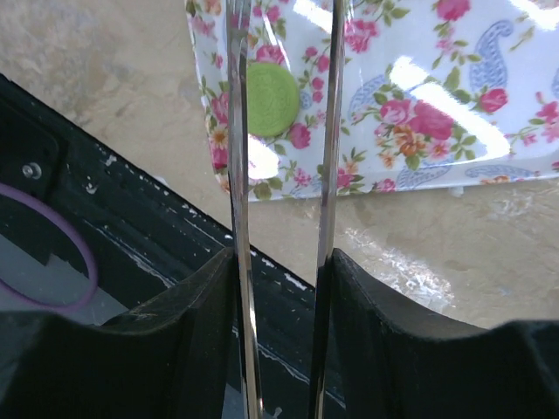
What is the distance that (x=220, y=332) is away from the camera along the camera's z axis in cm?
10.6

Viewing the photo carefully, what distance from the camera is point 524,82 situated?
17.8 centimetres

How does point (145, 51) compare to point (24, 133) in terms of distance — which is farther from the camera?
point (24, 133)

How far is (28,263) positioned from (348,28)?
1.074ft

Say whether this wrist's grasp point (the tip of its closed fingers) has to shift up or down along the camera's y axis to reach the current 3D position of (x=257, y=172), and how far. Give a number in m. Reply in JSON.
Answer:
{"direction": "up", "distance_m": 0.046}

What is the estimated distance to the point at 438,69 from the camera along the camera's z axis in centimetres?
18.8

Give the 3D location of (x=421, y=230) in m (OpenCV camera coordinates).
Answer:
(0.084, 0.010, 0.214)

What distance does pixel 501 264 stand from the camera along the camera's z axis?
206mm

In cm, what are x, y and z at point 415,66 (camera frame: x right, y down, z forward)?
(7.2, -8.3, 19.0)

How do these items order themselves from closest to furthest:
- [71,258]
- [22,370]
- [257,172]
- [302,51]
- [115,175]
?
[22,370], [302,51], [257,172], [115,175], [71,258]

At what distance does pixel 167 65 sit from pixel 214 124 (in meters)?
0.06

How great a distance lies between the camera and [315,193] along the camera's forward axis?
21.8 centimetres

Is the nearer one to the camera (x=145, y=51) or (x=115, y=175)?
(x=145, y=51)

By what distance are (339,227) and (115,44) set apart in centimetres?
20.3

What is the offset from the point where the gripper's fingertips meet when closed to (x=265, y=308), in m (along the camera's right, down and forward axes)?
(-0.014, 0.051, 0.104)

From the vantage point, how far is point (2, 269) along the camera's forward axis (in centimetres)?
31.8

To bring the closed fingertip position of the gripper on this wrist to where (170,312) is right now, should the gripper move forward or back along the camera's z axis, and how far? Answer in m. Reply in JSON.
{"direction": "back", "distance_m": 0.071}

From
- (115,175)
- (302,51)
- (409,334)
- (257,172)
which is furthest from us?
(115,175)

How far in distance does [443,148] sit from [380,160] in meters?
0.04

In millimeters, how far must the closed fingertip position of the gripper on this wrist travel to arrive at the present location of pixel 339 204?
87

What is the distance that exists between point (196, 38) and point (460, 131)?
16.5 centimetres

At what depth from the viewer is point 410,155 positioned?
0.664 ft

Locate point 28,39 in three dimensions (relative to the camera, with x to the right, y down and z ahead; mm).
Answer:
(-197, -134, 259)

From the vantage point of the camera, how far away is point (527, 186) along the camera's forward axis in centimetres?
19.2

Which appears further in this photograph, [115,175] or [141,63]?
[115,175]

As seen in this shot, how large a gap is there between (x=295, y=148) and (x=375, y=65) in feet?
0.22

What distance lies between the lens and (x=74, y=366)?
4.0 cm
